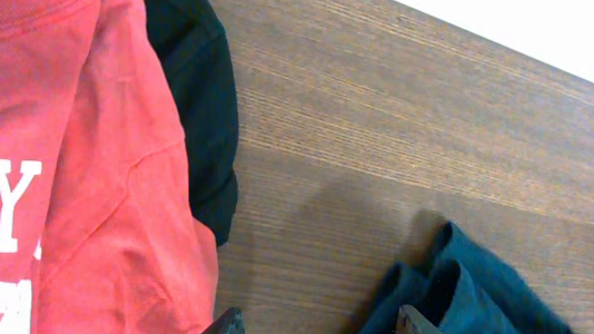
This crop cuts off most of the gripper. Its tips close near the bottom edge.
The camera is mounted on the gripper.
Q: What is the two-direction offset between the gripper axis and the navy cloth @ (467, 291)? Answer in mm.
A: Right by 110 mm, down by 111 mm
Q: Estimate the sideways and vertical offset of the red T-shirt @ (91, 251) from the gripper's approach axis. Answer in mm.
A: Left by 119 mm, down by 34 mm
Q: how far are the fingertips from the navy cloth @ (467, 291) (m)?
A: About 0.212 m
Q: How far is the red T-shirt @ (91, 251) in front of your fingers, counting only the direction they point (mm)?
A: About 83 mm
